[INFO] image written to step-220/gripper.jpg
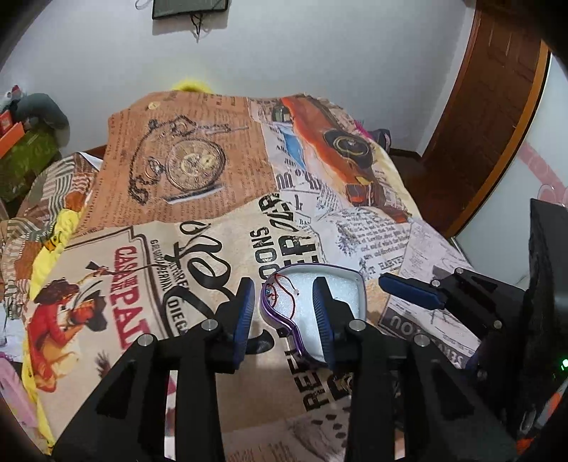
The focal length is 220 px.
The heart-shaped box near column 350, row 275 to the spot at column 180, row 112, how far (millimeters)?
Around 501 millimetres.

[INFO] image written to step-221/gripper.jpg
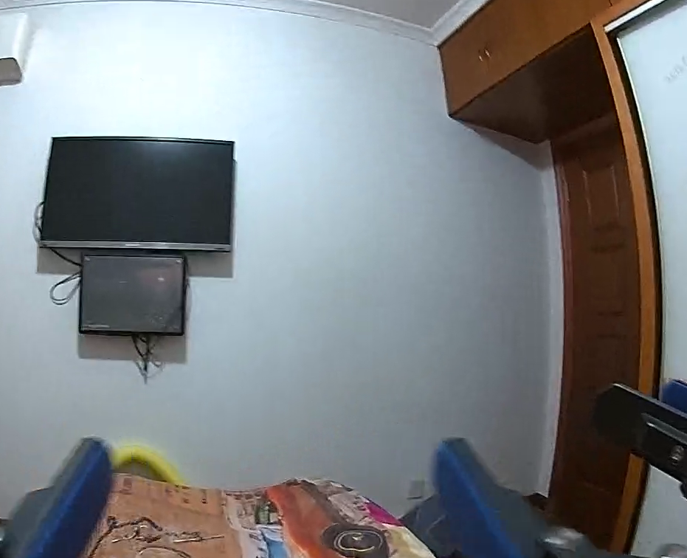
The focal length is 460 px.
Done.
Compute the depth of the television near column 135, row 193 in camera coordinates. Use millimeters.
Around 1504 millimetres.

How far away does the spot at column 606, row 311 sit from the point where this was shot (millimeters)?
Around 1916 millimetres.

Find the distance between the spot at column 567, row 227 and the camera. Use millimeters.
Around 2203 millimetres.

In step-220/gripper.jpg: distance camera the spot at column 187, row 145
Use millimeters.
Around 416 millimetres.

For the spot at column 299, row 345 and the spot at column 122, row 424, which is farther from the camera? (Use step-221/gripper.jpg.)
The spot at column 299, row 345.

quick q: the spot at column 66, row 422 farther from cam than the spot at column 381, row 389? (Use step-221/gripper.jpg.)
Nope.

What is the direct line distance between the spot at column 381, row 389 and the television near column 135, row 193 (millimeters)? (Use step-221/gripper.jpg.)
Around 1249 millimetres.

